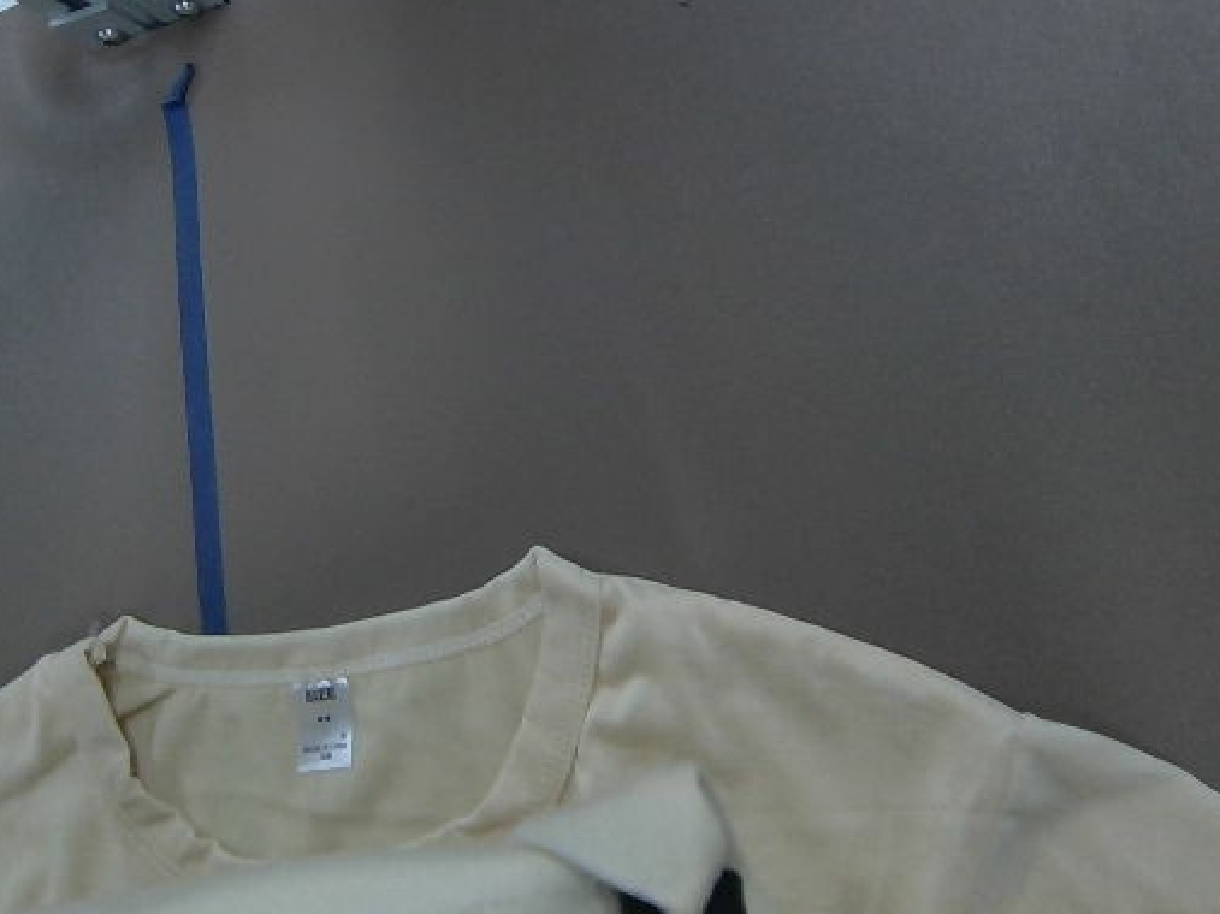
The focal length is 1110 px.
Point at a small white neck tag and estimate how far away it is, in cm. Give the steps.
Location: (326, 727)
Opposite edges: (322, 682), (325, 769)
Apparent span = sqrt((325 - 322)^2 + (769 - 682)^2) = 87 px
Actual span: about 2.5 cm
Depth = focal length * actual span / apparent span = 1110 * 2.5 / 87 = 31.9 cm
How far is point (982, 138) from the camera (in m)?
0.302
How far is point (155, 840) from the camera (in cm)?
34.7
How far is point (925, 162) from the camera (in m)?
0.307
